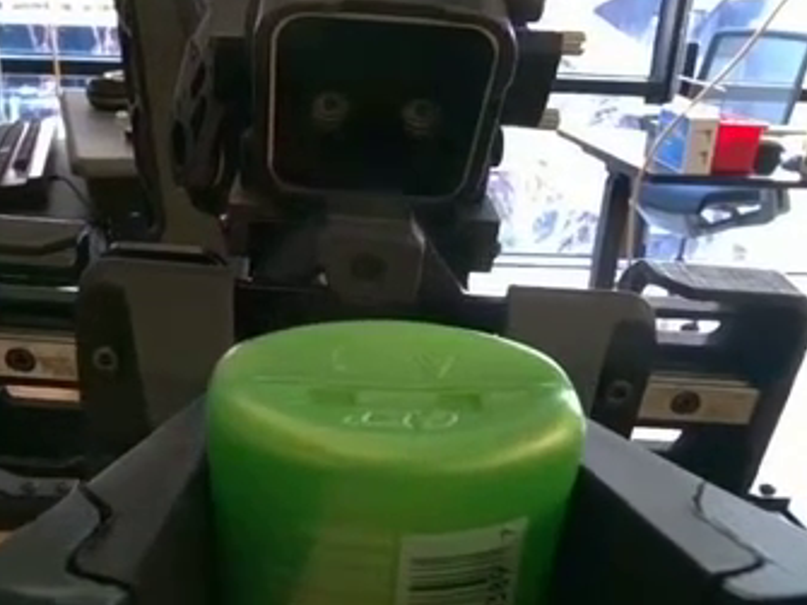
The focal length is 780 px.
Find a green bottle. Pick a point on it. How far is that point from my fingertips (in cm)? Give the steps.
Where the fingertips would meet: at (378, 412), depth ≈ 10.9 cm
Green bottle: at (396, 427), depth ≈ 7.1 cm
Forward = object depth − fingertip depth = 7.1 − 10.9 = -3.8 cm
Right of the fingertips ≈ -0.2 cm
Down from the fingertips ≈ -0.5 cm
Distance = √(forward² + right² + down²) = √((-3.8)² + (-0.2)² + (-0.5)²) = 3.8 cm
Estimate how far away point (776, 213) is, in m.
2.986
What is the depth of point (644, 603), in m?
0.068
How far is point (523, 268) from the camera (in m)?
3.389
